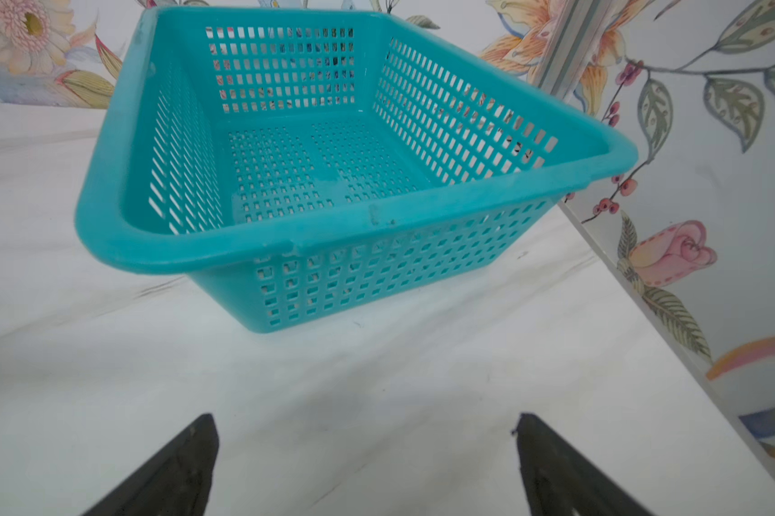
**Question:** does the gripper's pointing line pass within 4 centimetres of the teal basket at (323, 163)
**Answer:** Nope.

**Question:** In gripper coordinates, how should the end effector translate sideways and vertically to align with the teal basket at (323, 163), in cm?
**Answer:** 4.8 centimetres to the left and 3.0 centimetres up.

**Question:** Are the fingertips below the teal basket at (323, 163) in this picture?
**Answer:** Yep.

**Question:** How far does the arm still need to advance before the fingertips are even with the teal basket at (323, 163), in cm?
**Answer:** Approximately 26.7 centimetres.

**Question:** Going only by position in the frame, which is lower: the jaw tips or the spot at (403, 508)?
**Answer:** The spot at (403, 508).

